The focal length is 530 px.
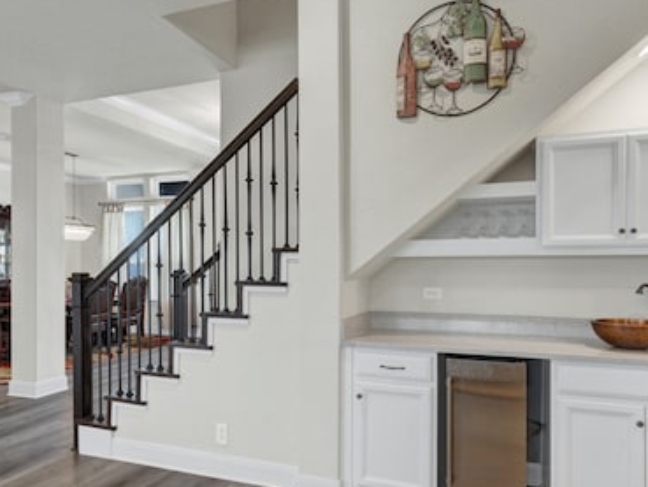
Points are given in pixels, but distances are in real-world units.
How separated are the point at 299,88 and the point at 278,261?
99 cm

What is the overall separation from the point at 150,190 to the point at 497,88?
777 centimetres

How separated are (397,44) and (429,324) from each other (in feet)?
5.17

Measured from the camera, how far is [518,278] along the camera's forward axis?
2.98m

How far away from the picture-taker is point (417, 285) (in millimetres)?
3174

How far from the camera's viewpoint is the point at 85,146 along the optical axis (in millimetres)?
7332

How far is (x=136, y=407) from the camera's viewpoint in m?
3.38

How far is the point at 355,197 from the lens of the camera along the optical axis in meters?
2.84

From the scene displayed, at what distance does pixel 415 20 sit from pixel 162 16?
68.6 inches

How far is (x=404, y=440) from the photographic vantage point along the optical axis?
265 cm

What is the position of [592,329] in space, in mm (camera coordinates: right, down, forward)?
(1376, 442, 2669)

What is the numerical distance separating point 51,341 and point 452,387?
4.14 meters

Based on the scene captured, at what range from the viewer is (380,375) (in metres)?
2.71

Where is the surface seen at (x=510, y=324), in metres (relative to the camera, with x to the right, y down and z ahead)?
(1.05, 0.46, 2.95)

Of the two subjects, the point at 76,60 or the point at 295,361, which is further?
the point at 76,60

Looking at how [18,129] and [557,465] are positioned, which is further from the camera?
[18,129]

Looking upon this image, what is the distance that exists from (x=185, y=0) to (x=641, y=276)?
3089 millimetres

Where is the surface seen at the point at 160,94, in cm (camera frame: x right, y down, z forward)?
(-174, -159, 566)

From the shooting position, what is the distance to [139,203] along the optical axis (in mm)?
9256

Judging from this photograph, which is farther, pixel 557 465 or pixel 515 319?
pixel 515 319

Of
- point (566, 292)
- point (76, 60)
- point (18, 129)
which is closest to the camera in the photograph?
point (566, 292)

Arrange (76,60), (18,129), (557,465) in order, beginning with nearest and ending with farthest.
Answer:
(557,465)
(76,60)
(18,129)

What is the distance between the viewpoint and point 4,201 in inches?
335
